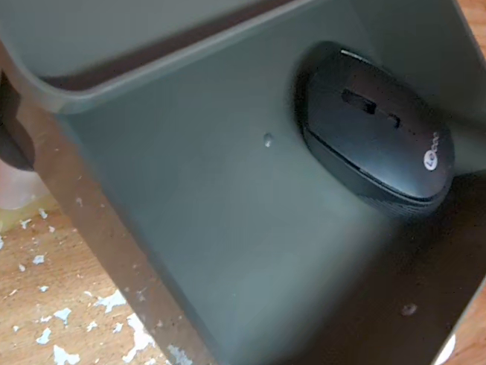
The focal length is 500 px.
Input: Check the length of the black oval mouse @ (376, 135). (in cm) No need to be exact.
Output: 9 centimeters.
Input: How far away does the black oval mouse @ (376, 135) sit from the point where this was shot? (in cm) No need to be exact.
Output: 24 centimeters.
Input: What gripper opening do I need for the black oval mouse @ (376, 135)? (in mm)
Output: 58 millimeters.
